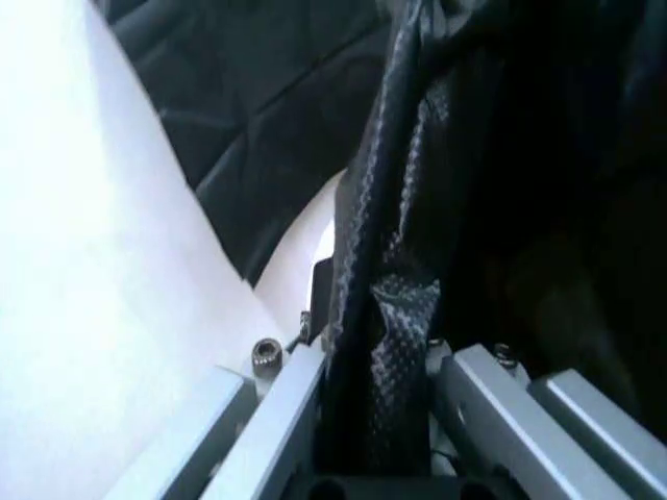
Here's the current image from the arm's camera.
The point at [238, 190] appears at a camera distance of 37.8 cm.
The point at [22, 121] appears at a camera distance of 31.0 cm.
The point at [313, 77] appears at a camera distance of 40.0 cm.
